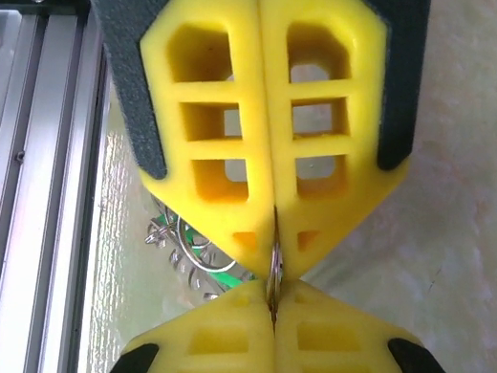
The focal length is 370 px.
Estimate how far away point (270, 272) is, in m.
0.079
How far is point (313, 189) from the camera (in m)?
0.074
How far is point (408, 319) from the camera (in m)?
0.238
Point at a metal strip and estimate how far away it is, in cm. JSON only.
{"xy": [12, 356], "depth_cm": 21.2}
